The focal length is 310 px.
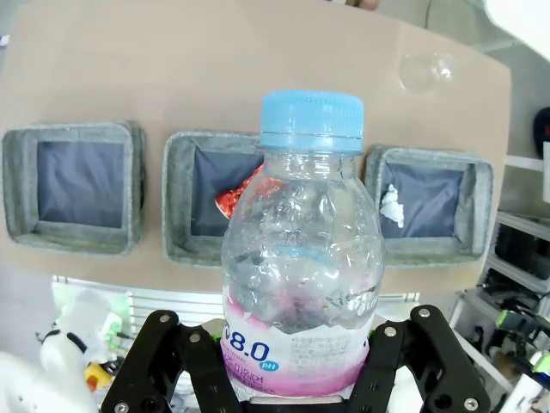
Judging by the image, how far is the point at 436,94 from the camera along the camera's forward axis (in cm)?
57.7

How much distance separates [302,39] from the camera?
517 mm

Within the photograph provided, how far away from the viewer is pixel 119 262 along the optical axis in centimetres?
56.6

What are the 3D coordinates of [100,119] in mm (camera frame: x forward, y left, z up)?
(497, 329, 172)

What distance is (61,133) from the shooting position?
1.570ft

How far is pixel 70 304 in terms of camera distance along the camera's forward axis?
66.5cm

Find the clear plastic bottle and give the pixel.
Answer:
[302, 257]

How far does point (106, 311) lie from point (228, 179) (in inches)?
19.69

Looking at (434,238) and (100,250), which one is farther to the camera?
(434,238)

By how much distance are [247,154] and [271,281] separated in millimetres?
478

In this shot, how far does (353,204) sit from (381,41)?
0.58 metres

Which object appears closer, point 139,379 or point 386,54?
point 139,379

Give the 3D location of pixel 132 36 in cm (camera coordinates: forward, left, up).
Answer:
(46.9, 26.7, 32.4)

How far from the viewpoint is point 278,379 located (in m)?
0.09

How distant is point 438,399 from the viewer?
0.233 ft

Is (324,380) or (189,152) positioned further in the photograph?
(189,152)

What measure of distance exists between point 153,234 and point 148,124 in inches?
8.15

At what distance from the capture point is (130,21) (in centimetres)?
46.0
